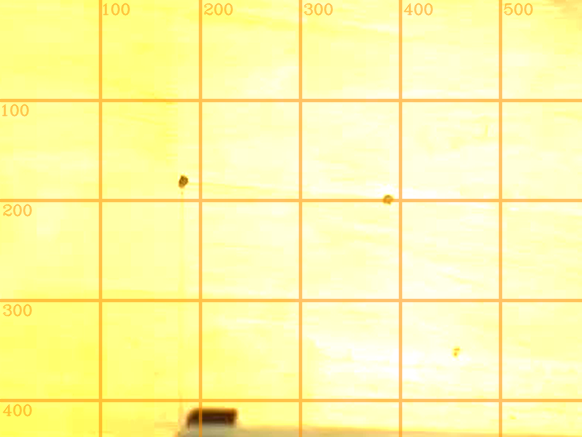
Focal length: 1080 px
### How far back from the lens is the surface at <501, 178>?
Approx. 52.3 cm

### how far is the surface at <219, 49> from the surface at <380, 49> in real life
Approx. 7.6 cm

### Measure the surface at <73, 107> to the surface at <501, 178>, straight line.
Approx. 21.1 cm

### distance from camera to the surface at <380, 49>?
Approx. 51.5 cm

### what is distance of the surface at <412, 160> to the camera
Approx. 52.5 cm

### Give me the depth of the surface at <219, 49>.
Approx. 52.2 cm

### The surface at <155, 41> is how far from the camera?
Approx. 52.4 cm

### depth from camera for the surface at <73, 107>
Approx. 53.5 cm

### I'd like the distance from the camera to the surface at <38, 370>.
Approx. 57.0 cm

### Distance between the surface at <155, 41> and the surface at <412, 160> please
Approx. 13.6 cm

